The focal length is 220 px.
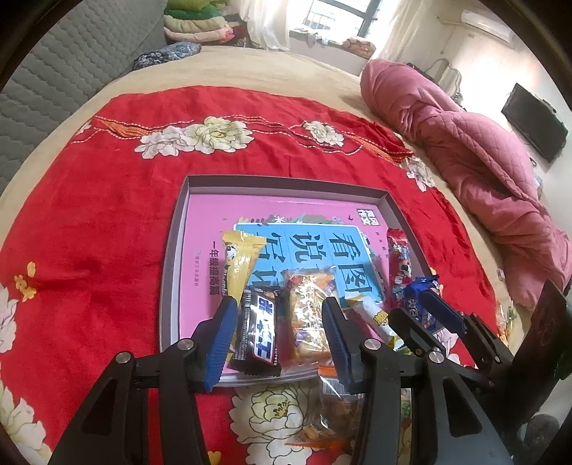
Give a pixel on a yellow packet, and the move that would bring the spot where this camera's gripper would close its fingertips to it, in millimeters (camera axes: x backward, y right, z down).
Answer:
(240, 261), offset (-51, -34, -21)

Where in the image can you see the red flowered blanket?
(89, 233)

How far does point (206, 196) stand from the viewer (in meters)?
0.267

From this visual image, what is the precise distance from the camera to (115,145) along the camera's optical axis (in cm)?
27.9

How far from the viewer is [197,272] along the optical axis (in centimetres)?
20.9

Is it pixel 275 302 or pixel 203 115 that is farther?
pixel 203 115

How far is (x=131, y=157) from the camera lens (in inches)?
10.79

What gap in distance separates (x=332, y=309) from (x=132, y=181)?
0.300 m

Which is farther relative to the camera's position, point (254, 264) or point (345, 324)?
point (254, 264)

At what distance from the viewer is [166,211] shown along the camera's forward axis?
23.9cm

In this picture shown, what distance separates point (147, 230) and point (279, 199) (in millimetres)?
174

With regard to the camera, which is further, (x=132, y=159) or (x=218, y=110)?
(x=218, y=110)

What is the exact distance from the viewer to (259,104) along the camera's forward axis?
17.45 inches

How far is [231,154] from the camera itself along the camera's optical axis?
0.325 m

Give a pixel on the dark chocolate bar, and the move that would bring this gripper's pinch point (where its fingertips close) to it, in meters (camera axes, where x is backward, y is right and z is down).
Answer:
[259, 333], offset (-0.042, -0.018, 0.038)

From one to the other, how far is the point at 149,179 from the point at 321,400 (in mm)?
326

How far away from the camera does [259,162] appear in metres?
0.329

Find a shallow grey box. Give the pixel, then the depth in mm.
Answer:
(286, 183), 285 mm

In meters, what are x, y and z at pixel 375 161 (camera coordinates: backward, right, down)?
(-0.415, 0.199, -0.177)

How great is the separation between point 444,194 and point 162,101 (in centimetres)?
78.0

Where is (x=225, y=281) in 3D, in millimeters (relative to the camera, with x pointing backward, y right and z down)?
(-172, -45, 29)
